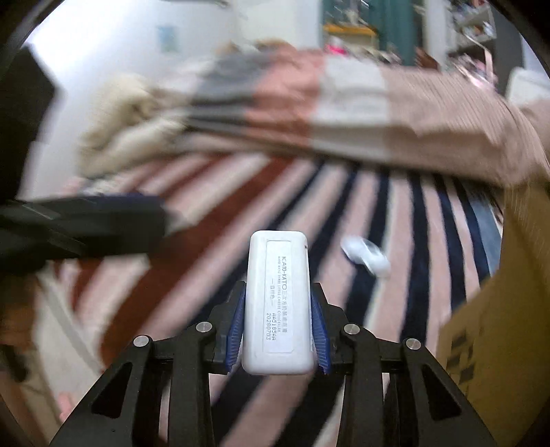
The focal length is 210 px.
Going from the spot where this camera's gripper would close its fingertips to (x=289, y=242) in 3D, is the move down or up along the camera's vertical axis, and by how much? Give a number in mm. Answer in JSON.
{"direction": "up", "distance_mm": 32}

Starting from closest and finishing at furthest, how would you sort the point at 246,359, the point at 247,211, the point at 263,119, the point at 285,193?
the point at 246,359, the point at 247,211, the point at 285,193, the point at 263,119

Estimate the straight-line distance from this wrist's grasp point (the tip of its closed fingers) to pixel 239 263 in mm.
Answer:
129

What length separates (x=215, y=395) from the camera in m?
0.14

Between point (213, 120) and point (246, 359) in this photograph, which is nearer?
point (246, 359)

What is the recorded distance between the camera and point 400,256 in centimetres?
23.9

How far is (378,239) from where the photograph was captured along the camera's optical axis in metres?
0.26

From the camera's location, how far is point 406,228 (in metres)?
0.27

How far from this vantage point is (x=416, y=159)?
337 mm

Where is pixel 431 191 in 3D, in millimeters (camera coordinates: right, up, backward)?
(323, 88, -341)

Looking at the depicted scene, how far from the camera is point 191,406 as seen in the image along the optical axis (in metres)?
0.04

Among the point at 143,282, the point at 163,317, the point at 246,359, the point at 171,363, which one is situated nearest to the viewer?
the point at 171,363

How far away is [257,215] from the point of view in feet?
1.03

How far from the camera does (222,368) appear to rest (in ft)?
0.21

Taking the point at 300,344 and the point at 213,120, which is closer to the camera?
the point at 300,344

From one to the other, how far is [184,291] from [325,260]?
0.17 m

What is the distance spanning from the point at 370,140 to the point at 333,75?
19.4 centimetres

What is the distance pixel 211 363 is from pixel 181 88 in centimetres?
67.5

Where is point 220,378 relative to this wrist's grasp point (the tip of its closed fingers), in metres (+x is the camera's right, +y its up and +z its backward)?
(-0.049, -0.093, -0.027)

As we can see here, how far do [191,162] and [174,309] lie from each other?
38.2 centimetres

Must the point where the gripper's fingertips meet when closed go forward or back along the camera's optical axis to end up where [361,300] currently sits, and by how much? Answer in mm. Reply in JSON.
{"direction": "forward", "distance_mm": 76}

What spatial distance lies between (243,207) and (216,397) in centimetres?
26.3

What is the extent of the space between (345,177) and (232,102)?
329 millimetres

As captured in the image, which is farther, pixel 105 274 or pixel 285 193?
pixel 285 193

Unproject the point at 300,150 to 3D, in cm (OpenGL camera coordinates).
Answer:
(5.9, 18.7, -44.5)

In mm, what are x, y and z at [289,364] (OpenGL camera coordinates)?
(7, -60, -85)

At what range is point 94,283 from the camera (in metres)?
0.23
